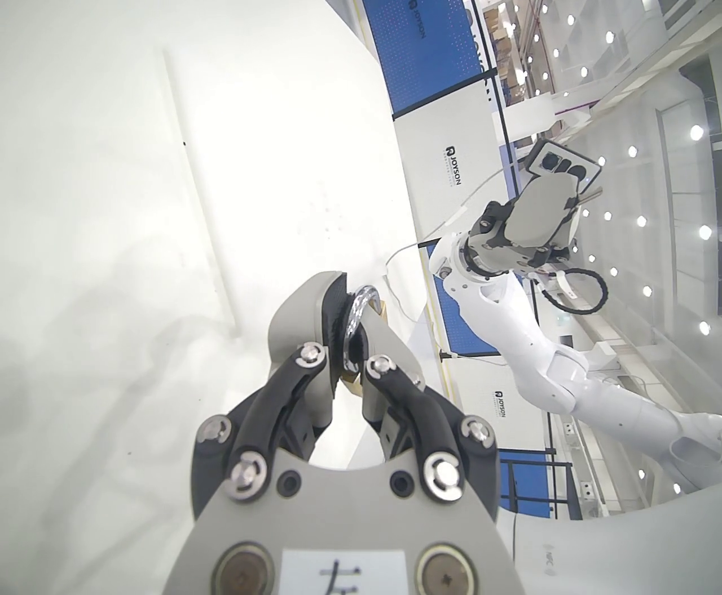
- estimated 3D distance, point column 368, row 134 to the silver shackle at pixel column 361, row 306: 1.5 ft.
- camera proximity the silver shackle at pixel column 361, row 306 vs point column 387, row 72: The silver shackle at pixel column 361, row 306.
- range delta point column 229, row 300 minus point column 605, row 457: -13.6 ft.
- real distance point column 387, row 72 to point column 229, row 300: 11.7 ft.
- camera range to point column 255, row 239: 0.7 ft.
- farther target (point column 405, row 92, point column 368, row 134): Point column 405, row 92.
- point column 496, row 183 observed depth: 8.7 ft.
